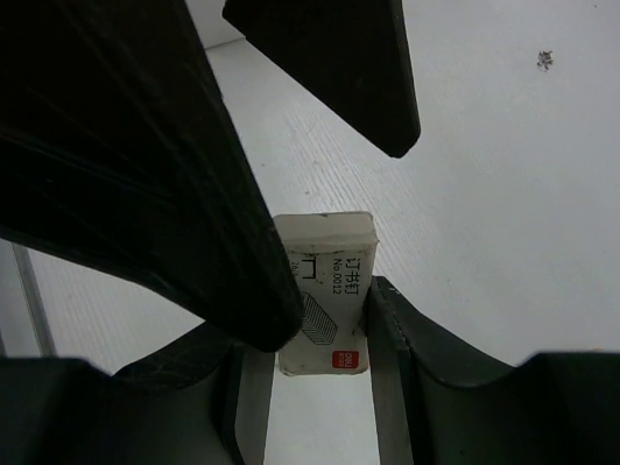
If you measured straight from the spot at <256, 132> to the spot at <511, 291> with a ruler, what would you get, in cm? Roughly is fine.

I'd say 22cm.

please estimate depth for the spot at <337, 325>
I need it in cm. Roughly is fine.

The depth is 14cm.

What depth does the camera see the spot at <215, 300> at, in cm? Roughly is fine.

Around 8cm.

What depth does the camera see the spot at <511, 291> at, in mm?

I'd estimate 321mm.

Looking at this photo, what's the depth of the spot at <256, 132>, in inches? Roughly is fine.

Somewhere near 14in.

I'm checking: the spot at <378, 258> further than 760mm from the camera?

No.

